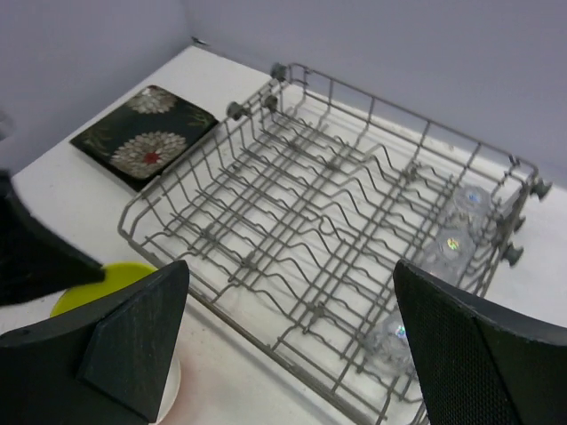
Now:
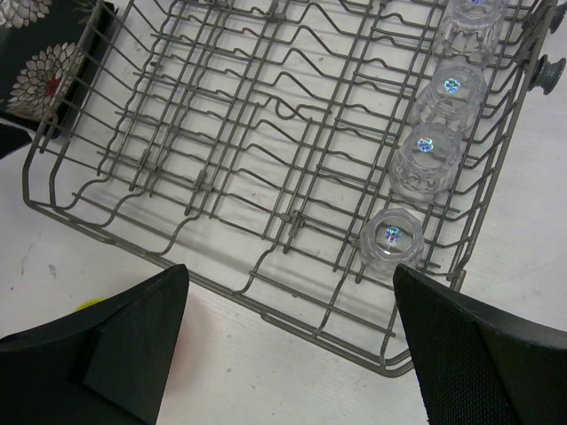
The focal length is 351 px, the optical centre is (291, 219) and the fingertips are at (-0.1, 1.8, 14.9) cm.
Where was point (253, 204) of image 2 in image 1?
[286, 289]
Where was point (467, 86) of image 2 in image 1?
[461, 247]
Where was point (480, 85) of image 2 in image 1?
[469, 249]
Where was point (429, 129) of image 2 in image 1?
[434, 267]
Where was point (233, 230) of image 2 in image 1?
[263, 305]
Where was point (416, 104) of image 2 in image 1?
[422, 251]
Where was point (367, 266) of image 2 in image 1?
[367, 361]
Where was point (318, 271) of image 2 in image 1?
[327, 356]
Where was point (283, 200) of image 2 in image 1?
[310, 292]
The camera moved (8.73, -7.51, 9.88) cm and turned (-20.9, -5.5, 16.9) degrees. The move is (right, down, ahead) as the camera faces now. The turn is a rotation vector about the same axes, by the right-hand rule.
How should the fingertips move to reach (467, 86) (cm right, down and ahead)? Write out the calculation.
In image 1: (461, 247)
Lens distortion: small
With the camera's turn undone = (461, 247) rotated by (20.9, 5.5, -16.9) degrees = (499, 52)
Shift in y = 52 − 86 = -34 px
Pixels from centre = 52 − 219 = -167 px
Depth = (focal length × move down − pixels from centre × move ahead) / shift = (351 × (-7.51) − (-167) × 9.88) / (-34) = (-2636.01 − (-1649.96)) / (-34) = -986.05 / (-34) = 29.0 cm
Right of the camera ≈ 14.7 cm
Down from the camera ≈ -11.1 cm
From the fingertips = (right, down, depth) − fingertips = (14.7, -11.1, 29.0) − (-0.1, 1.8, 14.9) = (14.8, -12.9, 14.1) cm
Would the fingertips close on that exact spot? no
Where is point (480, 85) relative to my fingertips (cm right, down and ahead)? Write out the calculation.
In image 1: (469, 249)
Lens distortion: small
With the camera's turn undone = (469, 249) rotated by (20.9, 5.5, -16.9) degrees = (508, 51)
Shift in y = 51 − 85 = -34 px
Pixels from centre = 51 − 219 = -168 px
Depth = (focal length × move down − pixels from centre × move ahead) / shift = (351 × (-7.51) − (-168) × 9.88) / (-34) = (-2636.01 − (-1659.84)) / (-34) = -976.17 / (-34) = 28.7 cm
Right of the camera ≈ 15.6 cm
Down from the camera ≈ -11.1 cm
From the fingertips = (right, down, depth) − fingertips = (15.6, -11.1, 28.7) − (-0.1, 1.8, 14.9) = (15.7, -12.9, 13.8) cm
Would the fingertips close on that exact spot? no
